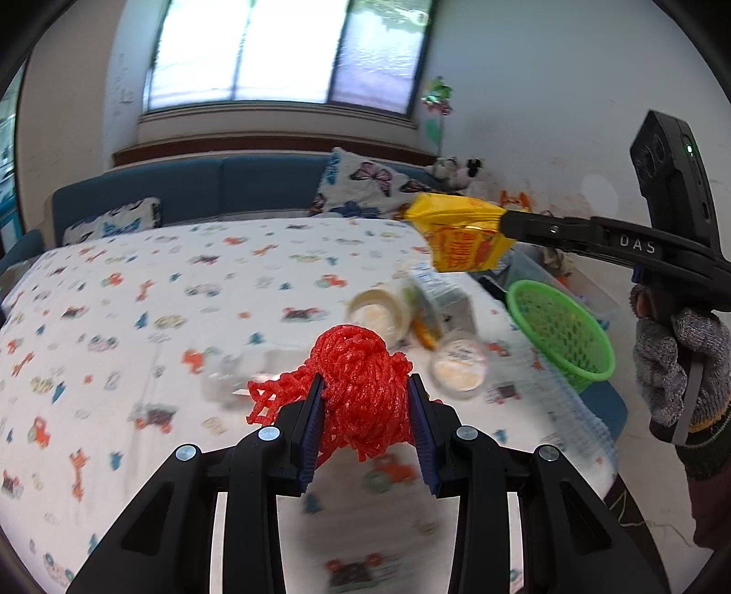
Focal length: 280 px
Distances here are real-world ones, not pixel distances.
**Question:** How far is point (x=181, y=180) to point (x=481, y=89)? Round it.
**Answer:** Close to 1.69 m.

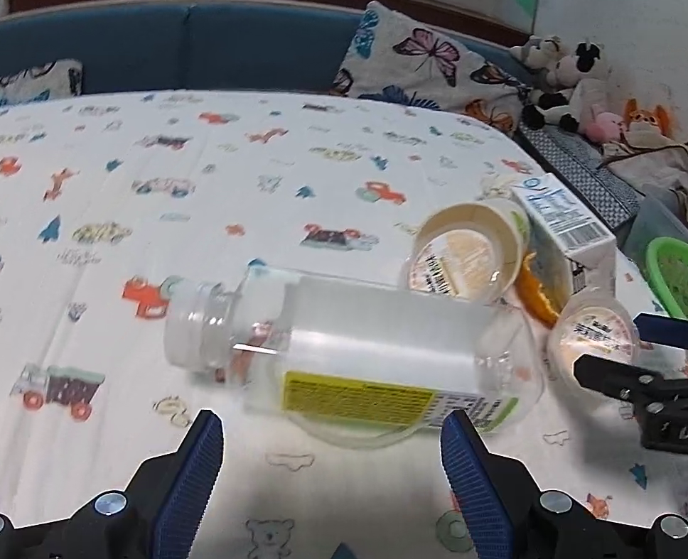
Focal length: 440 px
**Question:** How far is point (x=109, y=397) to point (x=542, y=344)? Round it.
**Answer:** Close to 0.27 m.

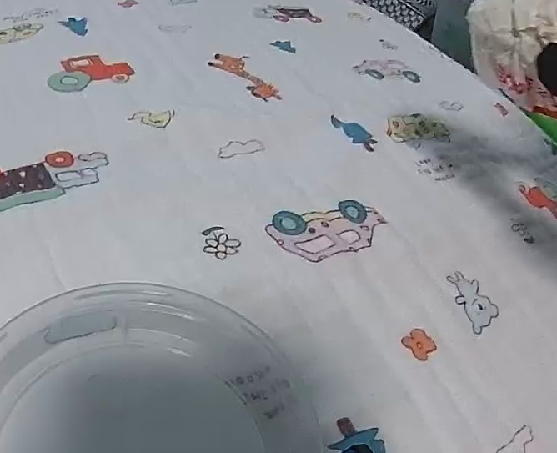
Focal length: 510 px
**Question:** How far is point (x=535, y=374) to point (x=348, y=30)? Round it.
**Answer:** Close to 0.27 m.

